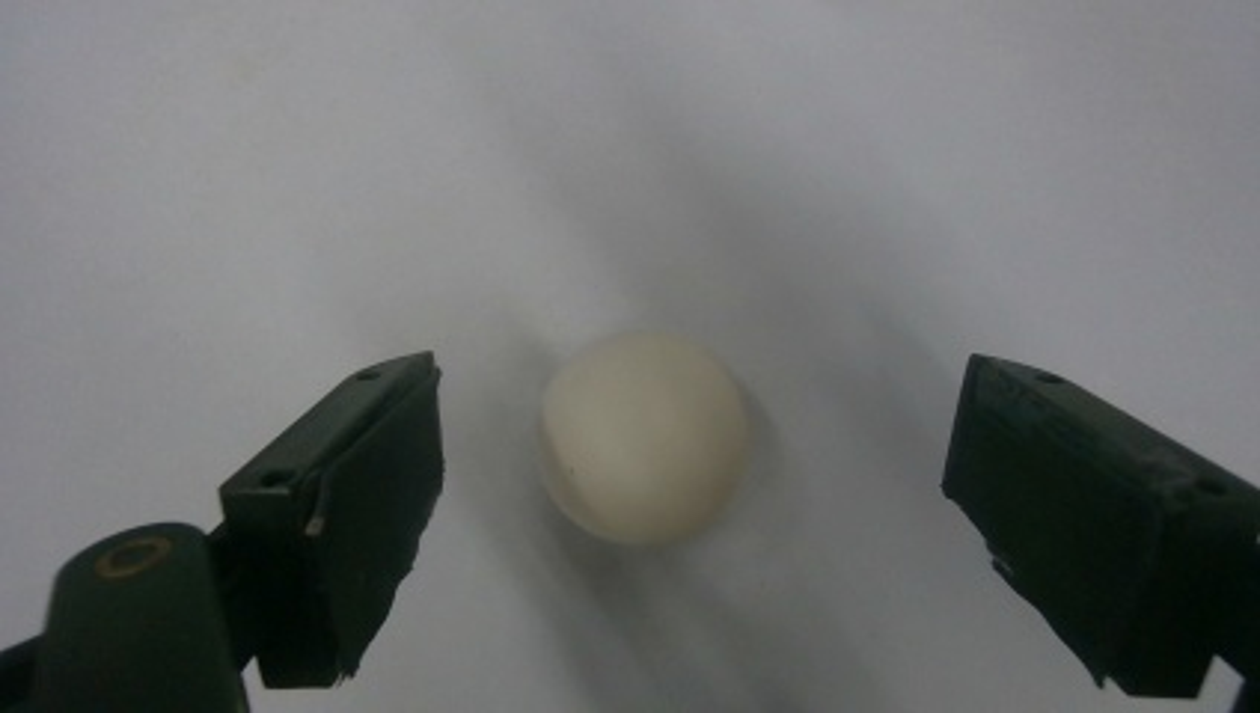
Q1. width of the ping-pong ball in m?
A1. 0.036 meters or so.

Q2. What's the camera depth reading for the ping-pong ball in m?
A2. Estimated at 0.107 meters.

